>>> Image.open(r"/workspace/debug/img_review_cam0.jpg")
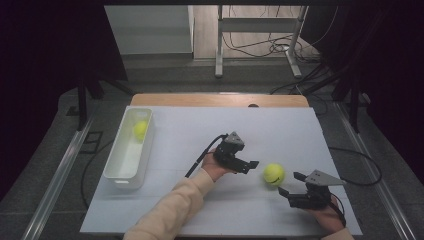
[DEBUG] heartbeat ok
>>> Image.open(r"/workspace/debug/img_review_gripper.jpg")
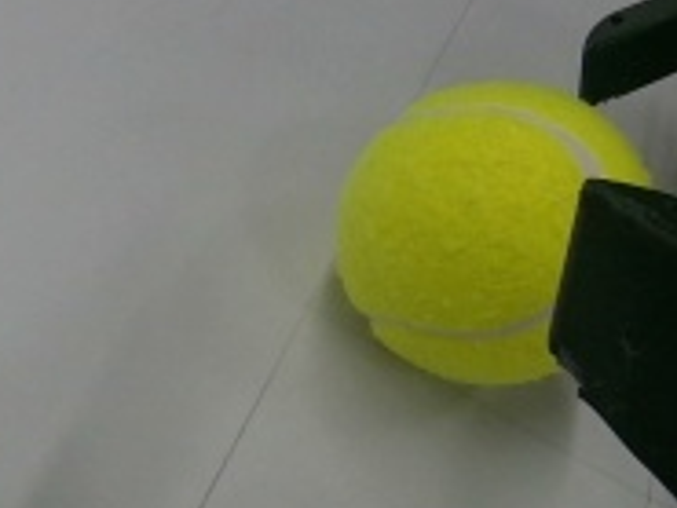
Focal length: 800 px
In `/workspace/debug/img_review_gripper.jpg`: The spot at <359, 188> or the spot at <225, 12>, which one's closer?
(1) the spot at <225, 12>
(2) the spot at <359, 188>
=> 2
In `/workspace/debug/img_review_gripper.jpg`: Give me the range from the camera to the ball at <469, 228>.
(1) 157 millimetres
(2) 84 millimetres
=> 1
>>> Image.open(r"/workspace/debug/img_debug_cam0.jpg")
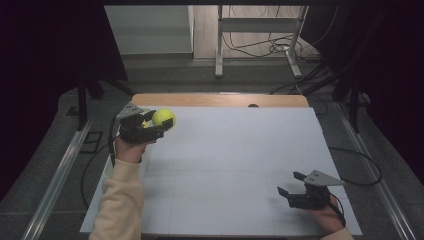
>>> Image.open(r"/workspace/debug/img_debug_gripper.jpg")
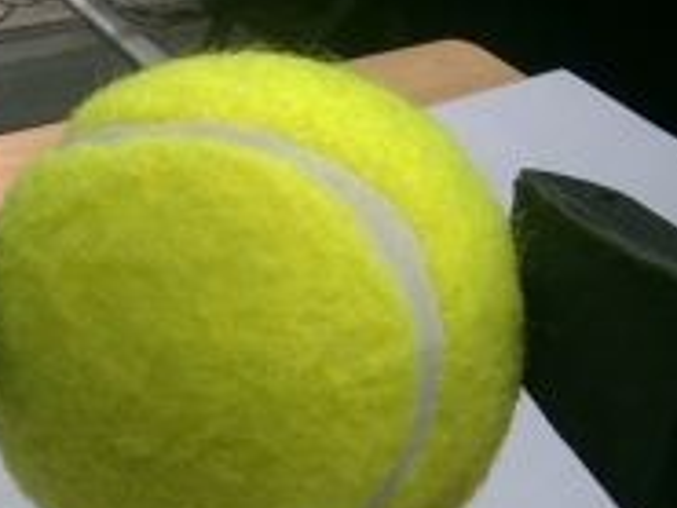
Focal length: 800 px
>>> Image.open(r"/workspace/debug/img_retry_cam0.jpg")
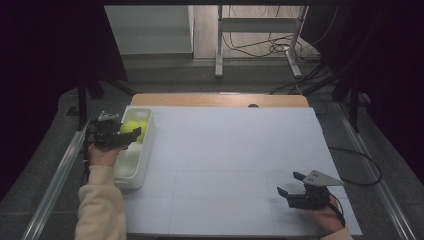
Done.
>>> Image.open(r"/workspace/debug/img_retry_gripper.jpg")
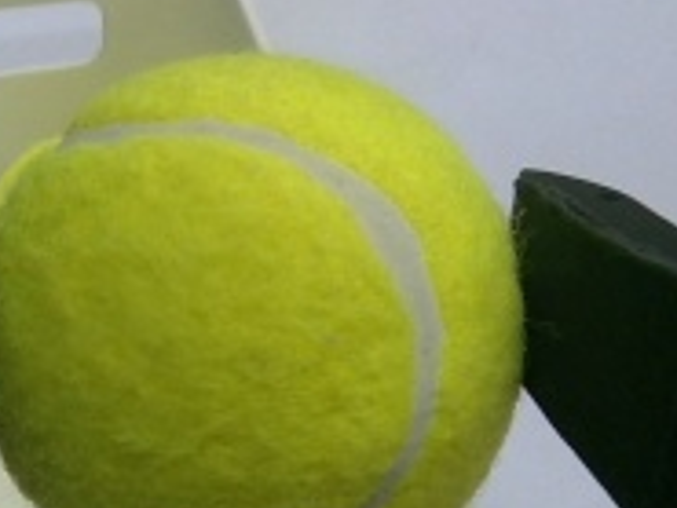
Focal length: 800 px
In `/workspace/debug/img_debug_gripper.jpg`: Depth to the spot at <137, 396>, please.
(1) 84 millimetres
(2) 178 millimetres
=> 1
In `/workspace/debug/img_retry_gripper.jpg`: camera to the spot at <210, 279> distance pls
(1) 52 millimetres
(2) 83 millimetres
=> 2
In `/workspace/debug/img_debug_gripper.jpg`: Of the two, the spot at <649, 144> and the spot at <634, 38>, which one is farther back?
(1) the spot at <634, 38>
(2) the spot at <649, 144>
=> 1
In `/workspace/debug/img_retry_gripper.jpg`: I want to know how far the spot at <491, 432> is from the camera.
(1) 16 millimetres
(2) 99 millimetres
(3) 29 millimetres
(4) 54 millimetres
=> 2
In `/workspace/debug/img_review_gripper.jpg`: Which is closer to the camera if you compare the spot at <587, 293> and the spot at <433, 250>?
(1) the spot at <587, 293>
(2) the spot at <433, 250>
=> 1
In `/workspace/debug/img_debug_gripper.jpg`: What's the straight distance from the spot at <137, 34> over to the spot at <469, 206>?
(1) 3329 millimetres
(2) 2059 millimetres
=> 2
